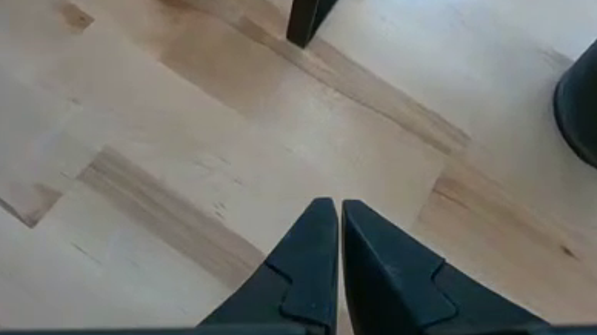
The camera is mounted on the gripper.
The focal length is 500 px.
range to the worktop seen at (x=122, y=137): 8.3 inches
range to the spot at (x=5, y=100): 8.2 inches
farther object (the spot at (x=294, y=100) | the spot at (x=348, y=245)): the spot at (x=294, y=100)
true distance the worktop seen at (x=122, y=137) to the spot at (x=77, y=229): 1.6 inches
camera range to the spot at (x=80, y=88): 8.5 inches
distance camera to the spot at (x=397, y=223): 8.7 inches
